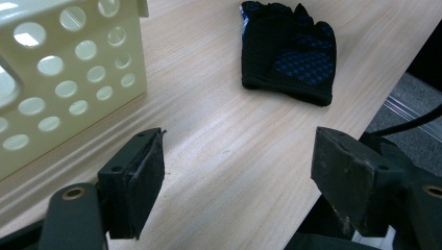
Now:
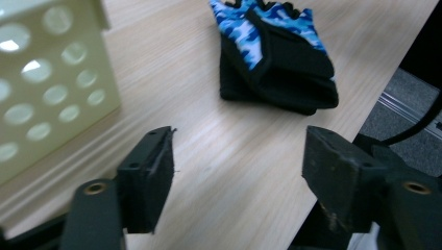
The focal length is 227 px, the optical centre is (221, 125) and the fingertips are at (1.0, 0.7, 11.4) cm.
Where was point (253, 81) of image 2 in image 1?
[271, 74]
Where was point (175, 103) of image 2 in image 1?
[197, 90]
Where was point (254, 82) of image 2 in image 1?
[272, 74]
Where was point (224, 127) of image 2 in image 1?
[242, 114]
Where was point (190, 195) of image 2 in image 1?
[199, 182]
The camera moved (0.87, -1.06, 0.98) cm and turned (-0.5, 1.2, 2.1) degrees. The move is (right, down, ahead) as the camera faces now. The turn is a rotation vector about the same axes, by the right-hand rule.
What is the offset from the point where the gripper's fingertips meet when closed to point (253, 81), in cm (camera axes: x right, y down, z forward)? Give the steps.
Match in image 1: (271, 74)
Lens distortion: small
With the camera's turn undone = (271, 74) rotated by (0.5, -1.2, -2.1) degrees = (264, 70)
Disparity in x = 264 − 253 = 11 px
Pixels from centre = 264 − 221 = 43 px
Depth = (focal length × move right − pixels from centre × move ahead) / disparity = (227 × 0.87 − 43 × 0.98) / 11 = (197.49 − 42.14) / 11 = 155.35 / 11 = 14.1 cm
Right of the camera = (x − centre x) × depth / focal length = (253 − 221) × 14.1 / 227 = 2.0 cm
Down from the camera = (y − centre y) × depth / focal length = (81 − 125) × 14.1 / 227 = -2.7 cm
Offset = (right, down, depth) − fingertips = (2.0, -2.7, 14.1) − (1.0, 0.7, 11.4) = (1.0, -3.4, 2.7) cm
Between the fingers? no
